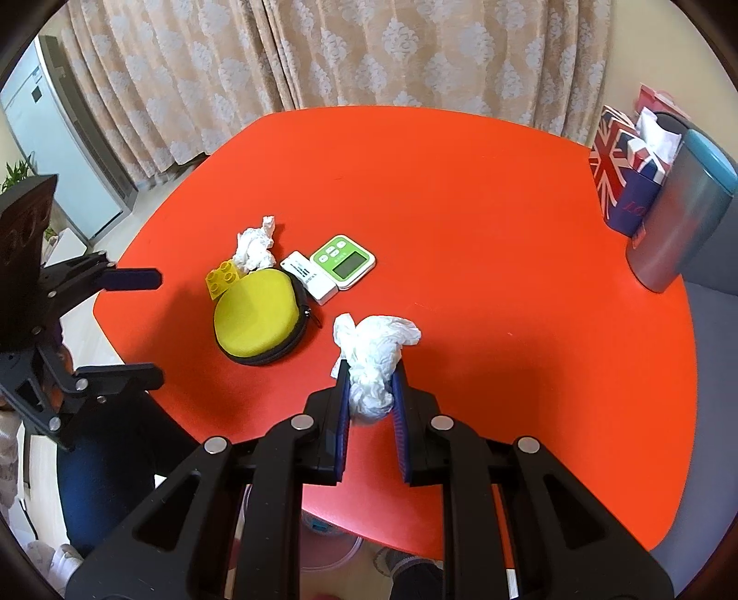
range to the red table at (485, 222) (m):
0.241
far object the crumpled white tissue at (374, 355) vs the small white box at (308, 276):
small white box
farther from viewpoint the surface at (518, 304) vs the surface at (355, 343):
surface at (518, 304)
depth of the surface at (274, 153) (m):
0.373
